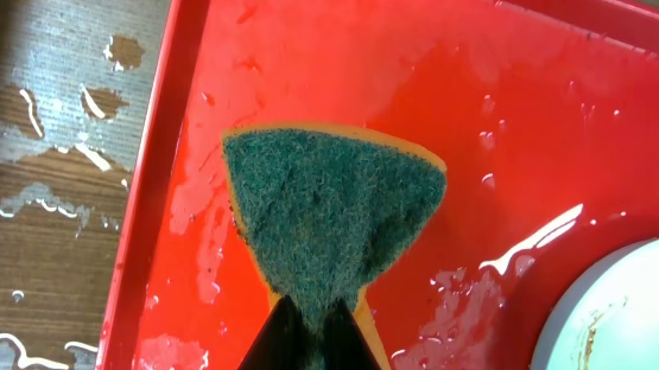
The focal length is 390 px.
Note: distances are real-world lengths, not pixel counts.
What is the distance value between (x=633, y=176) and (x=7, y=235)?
338mm

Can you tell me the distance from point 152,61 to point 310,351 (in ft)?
0.517

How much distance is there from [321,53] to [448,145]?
83 millimetres

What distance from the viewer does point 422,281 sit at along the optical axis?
213 millimetres

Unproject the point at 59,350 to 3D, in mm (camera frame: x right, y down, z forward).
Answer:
(-130, 80, 179)

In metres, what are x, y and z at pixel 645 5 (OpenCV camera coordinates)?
(0.170, -0.097, 0.212)

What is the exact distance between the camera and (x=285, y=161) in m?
0.091

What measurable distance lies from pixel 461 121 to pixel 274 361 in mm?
178

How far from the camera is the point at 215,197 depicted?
0.611 feet

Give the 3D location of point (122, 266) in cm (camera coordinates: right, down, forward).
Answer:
(-9.2, 3.6, 16.7)

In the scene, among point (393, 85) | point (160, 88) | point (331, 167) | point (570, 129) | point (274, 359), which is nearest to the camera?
point (274, 359)

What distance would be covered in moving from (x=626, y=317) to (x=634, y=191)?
0.076 metres

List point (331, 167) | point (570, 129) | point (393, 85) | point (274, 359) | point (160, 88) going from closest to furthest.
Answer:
point (274, 359)
point (331, 167)
point (160, 88)
point (393, 85)
point (570, 129)

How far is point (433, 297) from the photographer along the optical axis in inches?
8.45

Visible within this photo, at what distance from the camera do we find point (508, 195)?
0.720ft

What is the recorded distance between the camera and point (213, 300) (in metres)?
0.190

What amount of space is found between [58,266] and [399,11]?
0.688 feet

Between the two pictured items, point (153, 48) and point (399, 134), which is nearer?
point (153, 48)

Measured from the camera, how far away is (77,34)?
171 mm

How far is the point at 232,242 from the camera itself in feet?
0.622

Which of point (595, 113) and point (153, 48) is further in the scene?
point (595, 113)

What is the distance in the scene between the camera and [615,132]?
0.230 m

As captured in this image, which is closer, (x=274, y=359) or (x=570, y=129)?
(x=274, y=359)
